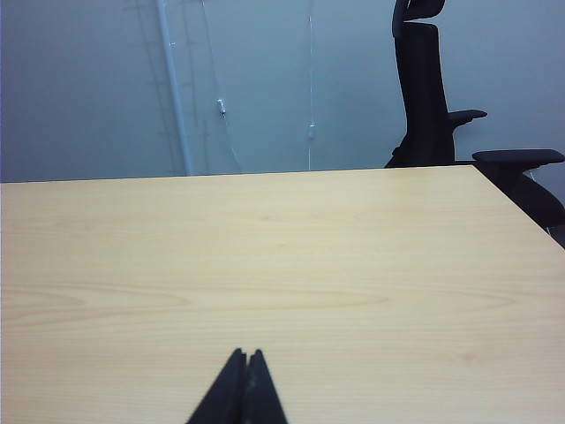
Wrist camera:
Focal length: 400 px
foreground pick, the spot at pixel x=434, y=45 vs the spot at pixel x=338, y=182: the spot at pixel x=338, y=182
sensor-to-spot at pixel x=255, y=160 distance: 204 centimeters
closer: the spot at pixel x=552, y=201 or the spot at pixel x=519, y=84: the spot at pixel x=552, y=201
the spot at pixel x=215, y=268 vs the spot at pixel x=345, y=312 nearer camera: the spot at pixel x=345, y=312
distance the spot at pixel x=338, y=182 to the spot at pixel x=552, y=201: 128 centimeters
